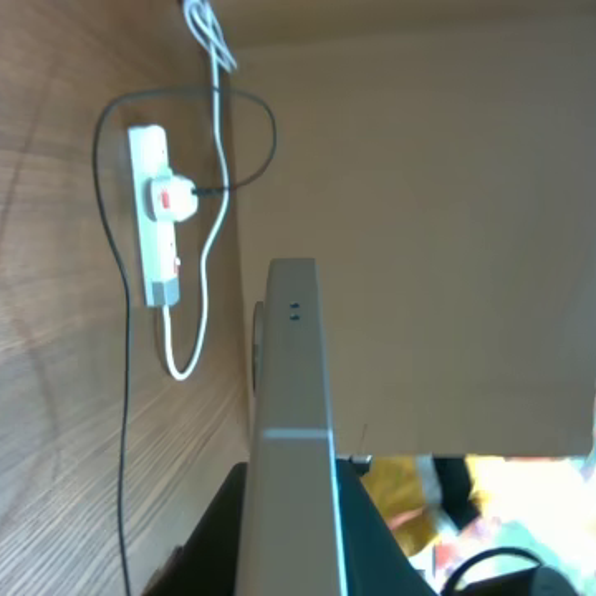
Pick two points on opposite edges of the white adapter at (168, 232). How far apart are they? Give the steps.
True size: about 20.5 cm
Edge pixels: (158, 126), (175, 302)
Apparent size = sqrt((175 - 158)^2 + (302 - 126)^2) = 177 px
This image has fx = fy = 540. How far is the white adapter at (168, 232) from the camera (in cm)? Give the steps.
Depth = focal length * true size / apparent size = 540 * 20.5 / 177 = 62.5 cm
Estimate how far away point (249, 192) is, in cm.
99.0
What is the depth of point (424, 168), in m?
0.936
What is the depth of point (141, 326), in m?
0.608
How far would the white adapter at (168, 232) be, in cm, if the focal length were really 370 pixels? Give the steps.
Depth = focal length * true size / apparent size = 370 * 20.5 / 177 = 42.9 cm
